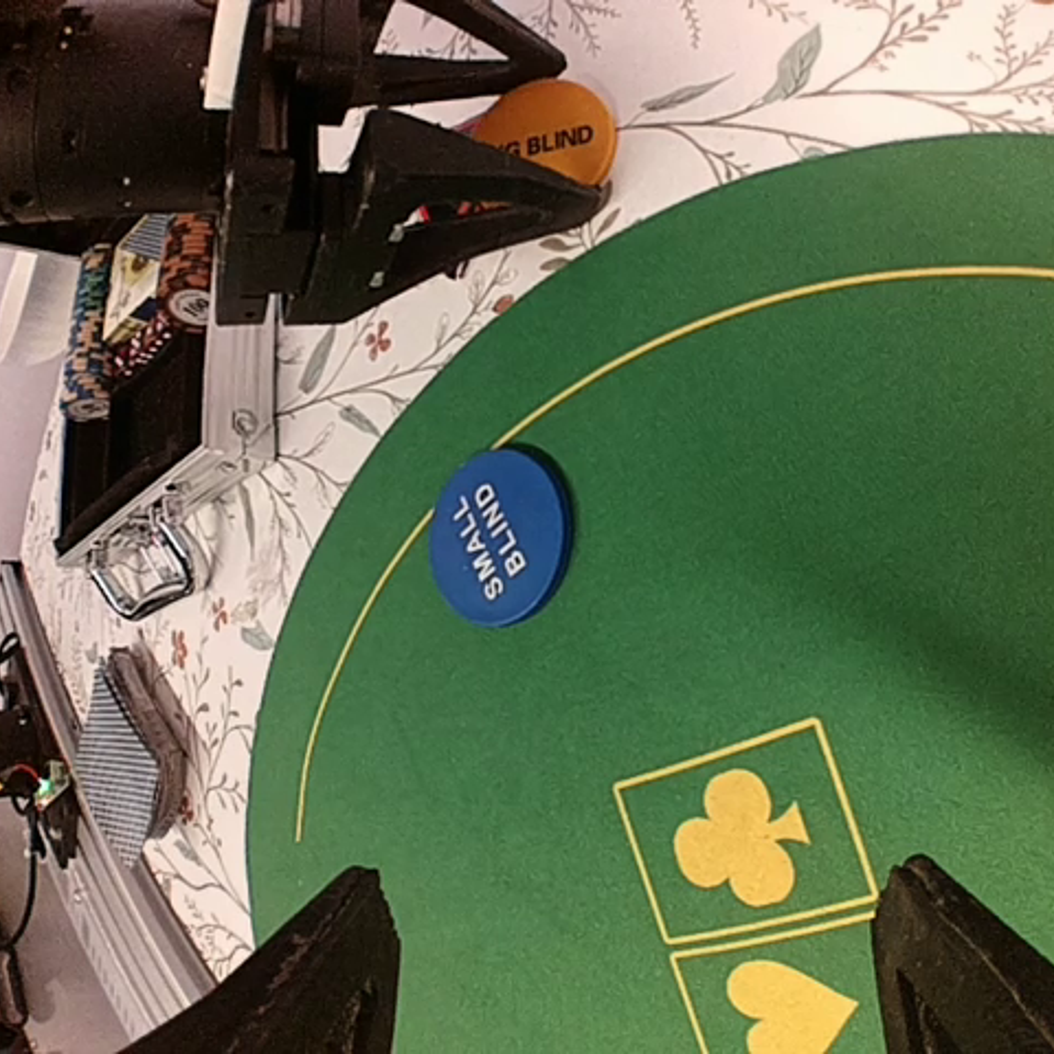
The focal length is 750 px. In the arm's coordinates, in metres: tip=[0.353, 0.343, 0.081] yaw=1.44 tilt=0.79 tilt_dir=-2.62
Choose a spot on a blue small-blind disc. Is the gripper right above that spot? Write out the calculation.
Blue small-blind disc: pixel (501, 525)
Spot straight below the gripper: (799, 805)
Offset right in the picture ≈ -0.078 m
Offset up in the picture ≈ 0.068 m
Picture right, in the arm's axes = (cos(yaw), sin(yaw)) = (cos(1.44), sin(1.44)) = (0.130, 0.991)
Picture up, in the arm's axes = (-sin(yaw), cos(yaw)) = (-0.991, 0.130)
Move = offset right × picture right + offset up × picture up = -0.078 × (0.130, 0.991) + 0.068 × (-0.991, 0.130) = (-0.078, -0.068) m
New position = tip + move = (0.353, 0.343) + (-0.078, -0.068) = (0.275, 0.275) m
Distance to move = √((-0.078)² + (-0.068)²) = 0.103 m
Lined up (within 0.02 m)? 0.103 ≥ 0.02, so no
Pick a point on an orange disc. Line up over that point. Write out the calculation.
Orange disc: pixel (556, 126)
Spot straight below the gripper: (799, 805)
Offset right in the picture ≈ -0.057 m
Offset up in the picture ≈ 0.185 m
Picture right, in the arm's axes = (cos(yaw), sin(yaw)) = (cos(1.44), sin(1.44)) = (0.130, 0.991)
Picture up, in the arm's axes = (-sin(yaw), cos(yaw)) = (-0.991, 0.130)
Move = offset right × picture right + offset up × picture up = -0.057 × (0.130, 0.991) + 0.185 × (-0.991, 0.130) = (-0.191, -0.032) m
New position = tip + move = (0.353, 0.343) + (-0.191, -0.032) = (0.162, 0.311) m
Distance to move = √((-0.191)² + (-0.032)²) = 0.194 m
Lined up before moving (within 0.02 m)? 0.194 ≥ 0.02, so no
